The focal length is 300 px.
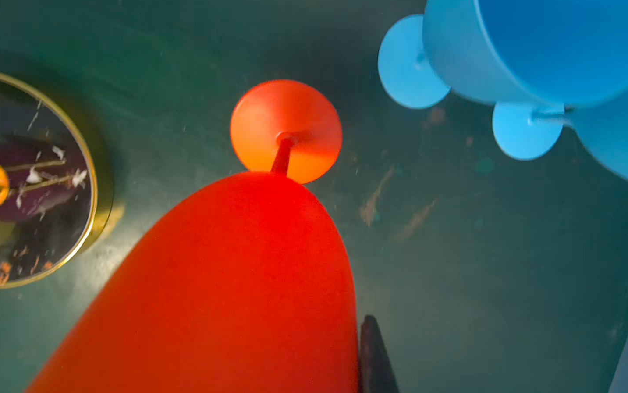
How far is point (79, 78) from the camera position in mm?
252

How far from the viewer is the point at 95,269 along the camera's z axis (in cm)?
29.1

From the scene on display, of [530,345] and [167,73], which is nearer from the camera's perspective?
[167,73]

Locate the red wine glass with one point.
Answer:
(223, 312)

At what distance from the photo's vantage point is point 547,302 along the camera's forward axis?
305mm

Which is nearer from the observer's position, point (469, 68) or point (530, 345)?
point (469, 68)

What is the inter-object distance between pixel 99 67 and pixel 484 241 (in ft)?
1.220

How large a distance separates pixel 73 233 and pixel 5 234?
4.6 centimetres

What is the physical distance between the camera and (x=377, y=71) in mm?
247

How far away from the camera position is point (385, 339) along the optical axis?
0.312 m

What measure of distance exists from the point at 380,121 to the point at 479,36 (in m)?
0.165

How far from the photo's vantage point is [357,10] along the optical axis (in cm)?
23.5

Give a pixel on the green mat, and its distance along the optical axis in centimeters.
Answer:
[154,14], 23.9 centimeters

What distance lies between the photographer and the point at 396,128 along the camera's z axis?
259 millimetres

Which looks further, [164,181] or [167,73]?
[164,181]

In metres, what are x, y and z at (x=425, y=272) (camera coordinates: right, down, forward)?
(0.114, 0.070, 0.294)

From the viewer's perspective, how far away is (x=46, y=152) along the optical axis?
0.814 ft

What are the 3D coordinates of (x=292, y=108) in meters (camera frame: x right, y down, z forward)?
(-0.011, -0.047, 0.167)

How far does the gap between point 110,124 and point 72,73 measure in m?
0.044
